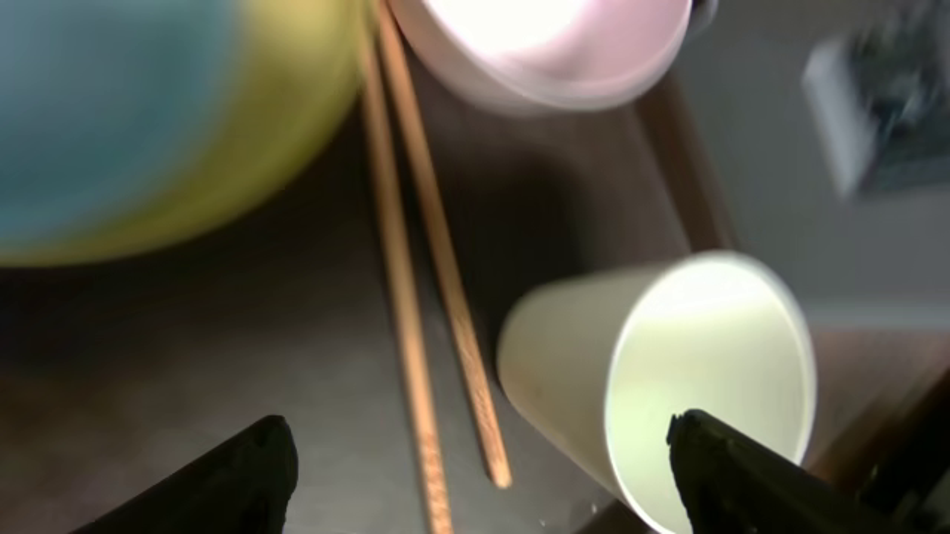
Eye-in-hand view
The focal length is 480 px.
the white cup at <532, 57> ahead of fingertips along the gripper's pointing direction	14cm
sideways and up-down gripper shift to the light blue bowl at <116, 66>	Left by 11cm and up by 6cm
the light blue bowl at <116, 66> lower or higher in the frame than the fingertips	Higher
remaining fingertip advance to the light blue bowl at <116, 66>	8cm
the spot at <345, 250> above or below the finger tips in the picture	Above
